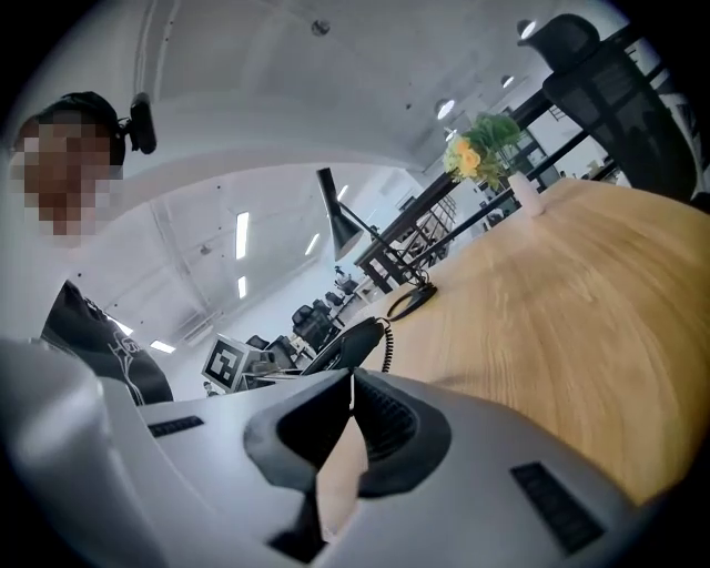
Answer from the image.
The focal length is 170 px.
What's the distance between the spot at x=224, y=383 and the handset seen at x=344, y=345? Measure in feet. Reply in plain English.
Measured point to point, the spot at x=224, y=383 and the handset seen at x=344, y=345 are 0.6 ft apart.
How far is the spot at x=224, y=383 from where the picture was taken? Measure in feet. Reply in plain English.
Along the camera's viewing axis, the spot at x=224, y=383 is 0.6 ft out.
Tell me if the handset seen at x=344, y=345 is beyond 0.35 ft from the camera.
Yep
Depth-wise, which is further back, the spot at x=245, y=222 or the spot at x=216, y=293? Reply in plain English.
Comparing how far the spot at x=245, y=222 and the spot at x=216, y=293 are from the camera, the farther is the spot at x=216, y=293.
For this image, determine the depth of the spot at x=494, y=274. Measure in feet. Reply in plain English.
Along the camera's viewing axis, the spot at x=494, y=274 is 1.0 ft out.
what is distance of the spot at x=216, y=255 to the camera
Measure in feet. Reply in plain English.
The distance from the camera to the spot at x=216, y=255 comes out to 10.3 ft.
